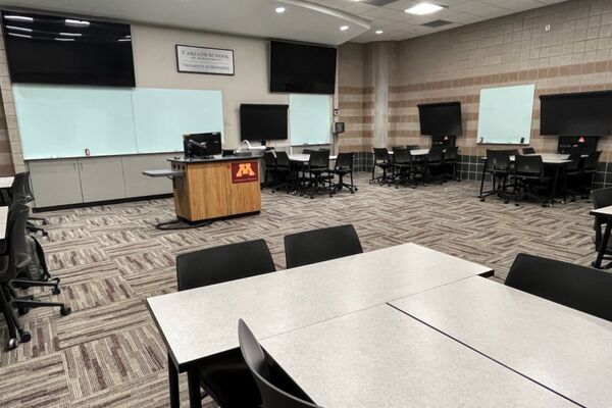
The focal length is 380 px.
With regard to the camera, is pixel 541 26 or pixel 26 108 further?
pixel 541 26

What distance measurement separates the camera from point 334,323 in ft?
4.13

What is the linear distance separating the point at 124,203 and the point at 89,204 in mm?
588

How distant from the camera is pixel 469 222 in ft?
17.7

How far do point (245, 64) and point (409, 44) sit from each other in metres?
4.64

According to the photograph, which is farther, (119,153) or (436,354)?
(119,153)

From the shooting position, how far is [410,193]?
306 inches

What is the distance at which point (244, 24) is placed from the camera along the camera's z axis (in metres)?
7.37

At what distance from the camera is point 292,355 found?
3.51 feet

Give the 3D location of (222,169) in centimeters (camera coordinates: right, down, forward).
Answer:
(-119, -49, 545)

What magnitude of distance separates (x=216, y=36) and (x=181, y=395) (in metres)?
7.47

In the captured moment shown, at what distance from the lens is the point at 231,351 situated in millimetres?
1122

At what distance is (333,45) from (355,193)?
4.03 metres

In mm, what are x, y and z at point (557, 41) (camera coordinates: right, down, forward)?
(4809, -3112, 7273)

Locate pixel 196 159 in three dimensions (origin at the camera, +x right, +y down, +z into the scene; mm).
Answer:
(-1516, -613, 5258)

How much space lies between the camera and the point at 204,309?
1380 millimetres

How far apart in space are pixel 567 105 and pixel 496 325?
25.0 feet

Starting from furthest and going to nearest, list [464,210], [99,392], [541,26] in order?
1. [541,26]
2. [464,210]
3. [99,392]

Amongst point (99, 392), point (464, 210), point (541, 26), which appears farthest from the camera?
point (541, 26)

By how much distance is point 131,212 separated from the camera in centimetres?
642

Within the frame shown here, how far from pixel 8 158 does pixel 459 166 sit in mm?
9217

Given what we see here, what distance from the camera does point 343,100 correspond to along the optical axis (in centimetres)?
1055

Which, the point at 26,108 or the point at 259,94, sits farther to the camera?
the point at 259,94
